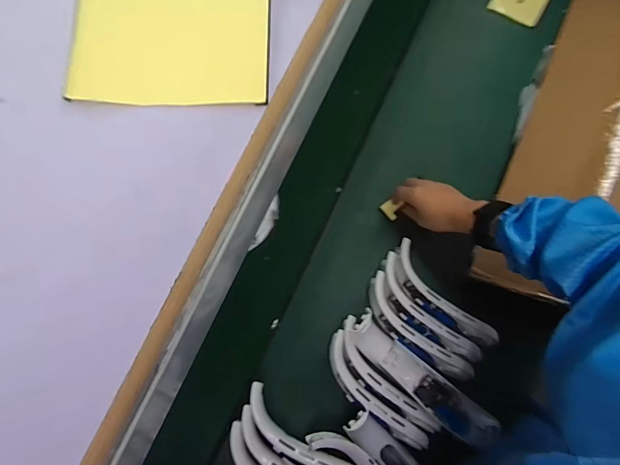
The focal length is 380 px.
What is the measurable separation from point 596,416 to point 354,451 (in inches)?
13.68

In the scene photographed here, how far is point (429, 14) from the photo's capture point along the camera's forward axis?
76.2 centimetres

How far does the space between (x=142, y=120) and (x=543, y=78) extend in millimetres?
670

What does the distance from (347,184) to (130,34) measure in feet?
1.583

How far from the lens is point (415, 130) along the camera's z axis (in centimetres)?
75.3

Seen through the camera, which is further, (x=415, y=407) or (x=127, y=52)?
(x=415, y=407)

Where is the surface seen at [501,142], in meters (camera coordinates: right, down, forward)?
(0.328, -0.150, 0.675)

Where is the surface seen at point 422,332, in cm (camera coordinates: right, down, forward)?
(16.2, 14.6, 54.4)

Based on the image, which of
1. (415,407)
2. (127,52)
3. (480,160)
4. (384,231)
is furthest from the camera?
(480,160)

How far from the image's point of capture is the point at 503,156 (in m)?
0.671

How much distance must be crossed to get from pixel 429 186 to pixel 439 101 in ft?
0.904

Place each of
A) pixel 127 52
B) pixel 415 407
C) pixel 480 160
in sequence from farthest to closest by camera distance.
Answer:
pixel 480 160
pixel 415 407
pixel 127 52

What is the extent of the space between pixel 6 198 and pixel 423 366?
1.614 ft

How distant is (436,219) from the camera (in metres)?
0.527

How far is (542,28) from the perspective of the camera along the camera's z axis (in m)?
0.738

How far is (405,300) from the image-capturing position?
555 millimetres

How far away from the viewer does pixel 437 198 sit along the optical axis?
0.522 meters

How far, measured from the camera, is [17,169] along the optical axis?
292 millimetres

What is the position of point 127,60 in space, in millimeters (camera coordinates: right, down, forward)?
(-90, -84, 196)

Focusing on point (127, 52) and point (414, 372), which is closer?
point (127, 52)

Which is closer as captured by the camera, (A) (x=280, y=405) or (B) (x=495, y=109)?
(A) (x=280, y=405)

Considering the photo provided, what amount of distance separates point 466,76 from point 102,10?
2.225 ft

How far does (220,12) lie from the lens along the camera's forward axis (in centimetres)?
22.4
